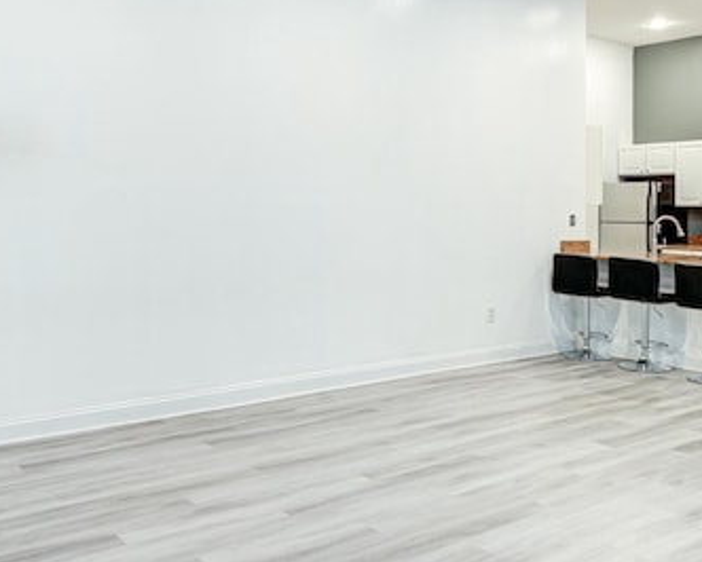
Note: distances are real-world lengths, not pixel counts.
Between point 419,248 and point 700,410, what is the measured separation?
2019 mm

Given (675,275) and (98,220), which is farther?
(675,275)

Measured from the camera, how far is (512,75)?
6.47 metres

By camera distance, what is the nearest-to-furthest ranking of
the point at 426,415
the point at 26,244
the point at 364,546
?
the point at 364,546
the point at 26,244
the point at 426,415

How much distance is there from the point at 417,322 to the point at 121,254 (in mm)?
2452

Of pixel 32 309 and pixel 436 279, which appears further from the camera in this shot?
pixel 436 279

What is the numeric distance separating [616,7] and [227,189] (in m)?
4.83

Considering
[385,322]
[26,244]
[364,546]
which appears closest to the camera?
[364,546]

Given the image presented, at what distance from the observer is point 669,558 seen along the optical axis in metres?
3.07

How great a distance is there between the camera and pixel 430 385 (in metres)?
5.64

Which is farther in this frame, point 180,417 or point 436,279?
point 436,279

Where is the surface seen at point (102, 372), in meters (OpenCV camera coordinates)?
(-1.38, 0.51, 4.31)

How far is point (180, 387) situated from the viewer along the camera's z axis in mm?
4659

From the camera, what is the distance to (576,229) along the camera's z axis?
713 cm

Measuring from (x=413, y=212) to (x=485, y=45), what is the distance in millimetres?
1551

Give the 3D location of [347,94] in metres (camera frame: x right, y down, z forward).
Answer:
(-0.03, -1.30, 5.37)

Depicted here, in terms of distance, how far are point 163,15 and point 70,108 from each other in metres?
0.83

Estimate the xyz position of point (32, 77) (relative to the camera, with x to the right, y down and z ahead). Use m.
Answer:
(-1.68, -1.07, 3.88)

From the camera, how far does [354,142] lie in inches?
214

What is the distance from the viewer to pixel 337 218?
17.7 ft

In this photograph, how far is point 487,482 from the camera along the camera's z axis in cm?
375

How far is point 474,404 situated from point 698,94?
5.67 meters

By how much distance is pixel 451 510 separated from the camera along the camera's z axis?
3.40 meters
